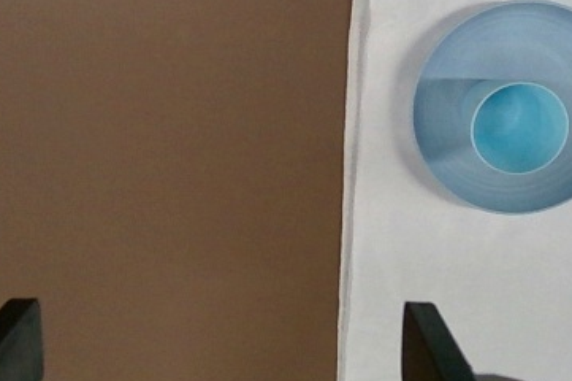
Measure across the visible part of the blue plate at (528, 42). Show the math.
Real size ≈ 19.6 cm
Opposite edges: (522, 0), (522, 211)
Size in the image = 211 - 0 = 211 px
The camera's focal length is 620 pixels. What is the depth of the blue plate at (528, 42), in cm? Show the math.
Depth = focal length · real size / size in the image = 620 · 19.6 / 211 = 57.6 cm
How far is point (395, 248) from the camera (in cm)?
60.5
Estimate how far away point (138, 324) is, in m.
0.635
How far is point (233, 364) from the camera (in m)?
0.637
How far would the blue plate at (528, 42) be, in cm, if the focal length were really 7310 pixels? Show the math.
Depth = focal length · real size / size in the image = 7310 · 19.6 / 211 = 679.0 cm
